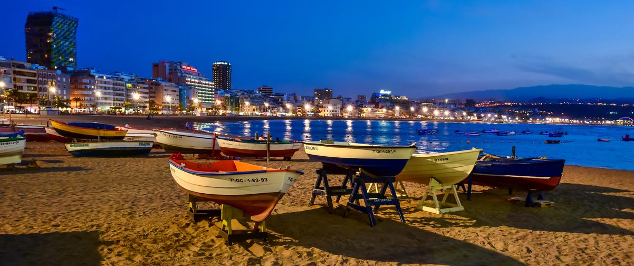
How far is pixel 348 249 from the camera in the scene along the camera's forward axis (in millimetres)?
6598

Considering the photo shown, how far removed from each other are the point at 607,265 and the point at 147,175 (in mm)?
12707

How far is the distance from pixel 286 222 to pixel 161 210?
2876mm

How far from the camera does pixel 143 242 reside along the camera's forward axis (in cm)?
646

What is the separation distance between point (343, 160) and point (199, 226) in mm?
3198

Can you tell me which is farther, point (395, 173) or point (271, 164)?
point (271, 164)

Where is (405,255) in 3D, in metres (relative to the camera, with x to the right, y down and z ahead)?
(1.49, 2.05, 6.44)

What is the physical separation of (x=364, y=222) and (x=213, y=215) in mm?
3134

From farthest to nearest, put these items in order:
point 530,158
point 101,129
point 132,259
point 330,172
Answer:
point 101,129
point 530,158
point 330,172
point 132,259

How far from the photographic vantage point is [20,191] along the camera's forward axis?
388 inches

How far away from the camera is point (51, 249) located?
19.4 feet

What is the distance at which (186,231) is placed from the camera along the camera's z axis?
7109 millimetres

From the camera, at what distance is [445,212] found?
900 centimetres

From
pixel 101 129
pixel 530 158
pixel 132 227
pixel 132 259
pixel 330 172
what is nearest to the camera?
pixel 132 259

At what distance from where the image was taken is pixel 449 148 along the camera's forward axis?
148ft

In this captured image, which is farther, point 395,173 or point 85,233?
point 395,173

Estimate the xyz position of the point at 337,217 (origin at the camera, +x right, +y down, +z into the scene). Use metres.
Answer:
(0.46, 1.86, 8.52)

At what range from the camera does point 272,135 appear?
59.5 meters

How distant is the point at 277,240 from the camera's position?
269 inches

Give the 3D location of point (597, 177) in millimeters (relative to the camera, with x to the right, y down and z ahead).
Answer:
(11858, 1885, 16250)

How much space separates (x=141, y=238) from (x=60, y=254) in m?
1.19

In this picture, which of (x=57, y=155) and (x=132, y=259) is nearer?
(x=132, y=259)

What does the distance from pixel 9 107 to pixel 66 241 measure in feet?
271
